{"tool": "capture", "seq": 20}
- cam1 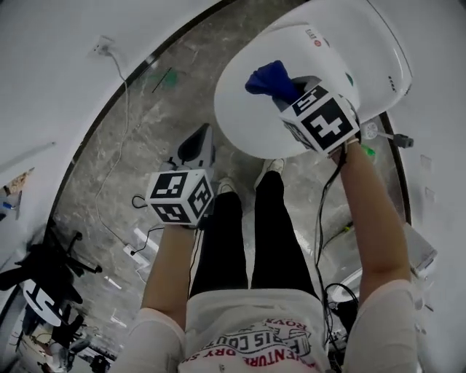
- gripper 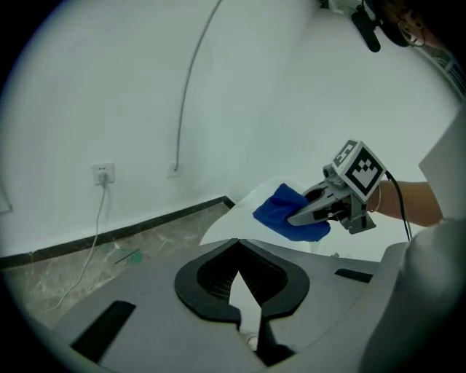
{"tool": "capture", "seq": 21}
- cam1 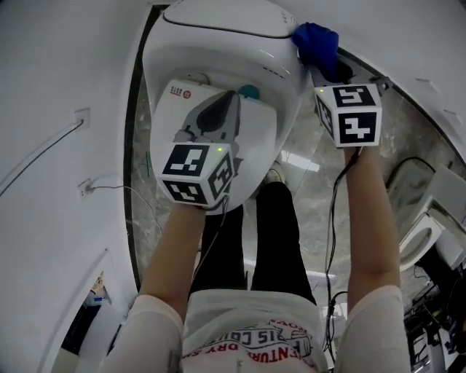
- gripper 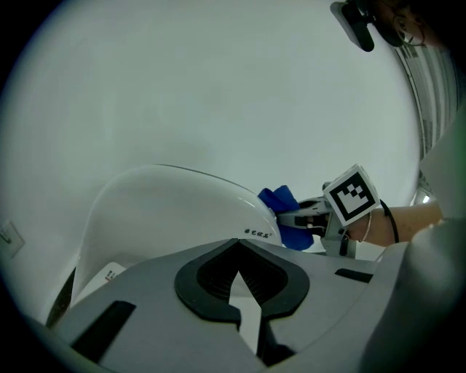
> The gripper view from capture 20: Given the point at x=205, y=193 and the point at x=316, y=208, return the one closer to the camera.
the point at x=316, y=208
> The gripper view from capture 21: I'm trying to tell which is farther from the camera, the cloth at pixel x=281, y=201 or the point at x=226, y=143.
the point at x=226, y=143
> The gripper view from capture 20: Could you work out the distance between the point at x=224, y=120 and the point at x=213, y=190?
571 mm
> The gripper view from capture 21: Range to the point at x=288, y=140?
429 mm
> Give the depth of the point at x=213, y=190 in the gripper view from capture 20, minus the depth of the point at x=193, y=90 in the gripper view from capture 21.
626 mm
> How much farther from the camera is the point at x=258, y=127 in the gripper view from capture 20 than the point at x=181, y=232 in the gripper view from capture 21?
700 mm
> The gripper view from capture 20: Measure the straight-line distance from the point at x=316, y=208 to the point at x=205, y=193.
828 mm
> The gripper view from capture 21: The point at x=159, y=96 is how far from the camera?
321 mm
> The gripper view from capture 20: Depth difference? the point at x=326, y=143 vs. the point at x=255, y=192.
84 mm
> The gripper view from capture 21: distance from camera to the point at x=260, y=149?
448 mm
